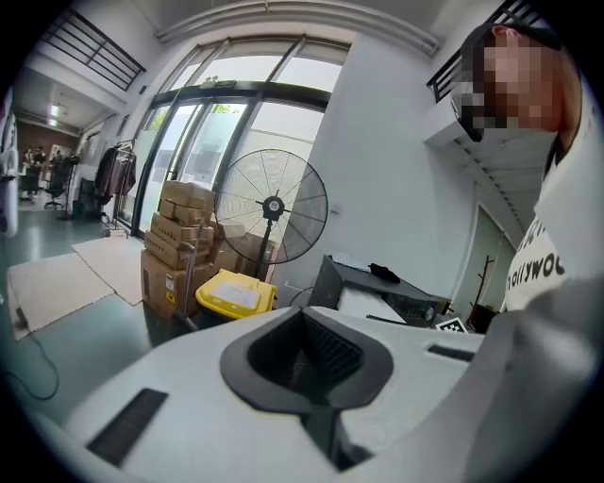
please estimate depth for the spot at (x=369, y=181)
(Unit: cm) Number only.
123.9
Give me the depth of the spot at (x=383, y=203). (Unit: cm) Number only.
125.8
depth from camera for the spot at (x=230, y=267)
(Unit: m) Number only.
1.425
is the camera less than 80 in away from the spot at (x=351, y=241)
Yes.
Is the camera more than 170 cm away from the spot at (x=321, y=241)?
No.
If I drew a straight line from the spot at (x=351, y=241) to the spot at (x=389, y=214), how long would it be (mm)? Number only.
476
